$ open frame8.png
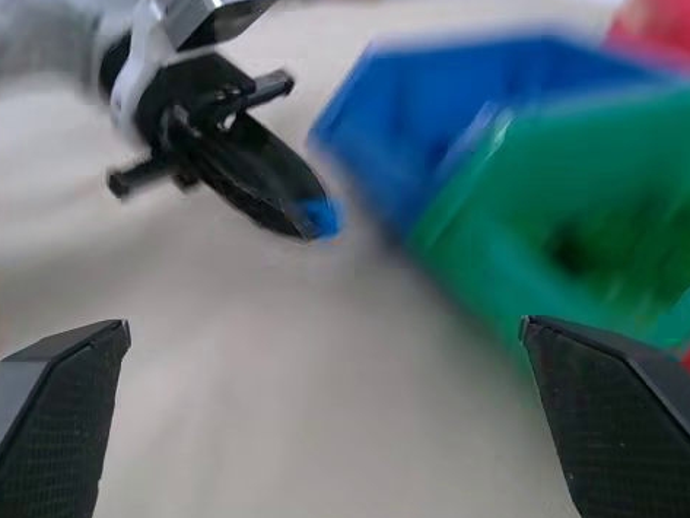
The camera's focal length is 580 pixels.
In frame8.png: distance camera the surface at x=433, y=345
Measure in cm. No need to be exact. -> 25
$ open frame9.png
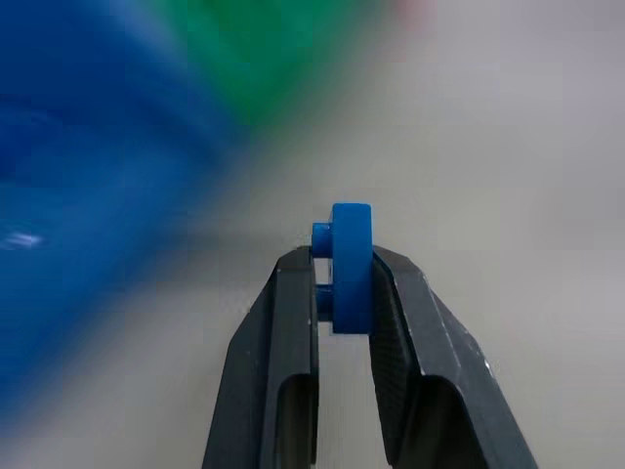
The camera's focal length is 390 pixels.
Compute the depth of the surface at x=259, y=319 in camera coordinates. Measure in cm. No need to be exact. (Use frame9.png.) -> 7
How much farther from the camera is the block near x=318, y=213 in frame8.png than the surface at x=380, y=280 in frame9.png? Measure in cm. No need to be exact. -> 20
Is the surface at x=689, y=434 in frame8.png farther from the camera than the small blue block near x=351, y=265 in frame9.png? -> No
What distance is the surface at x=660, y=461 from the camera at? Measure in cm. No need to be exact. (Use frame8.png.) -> 7
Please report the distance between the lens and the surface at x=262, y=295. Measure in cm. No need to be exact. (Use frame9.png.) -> 7
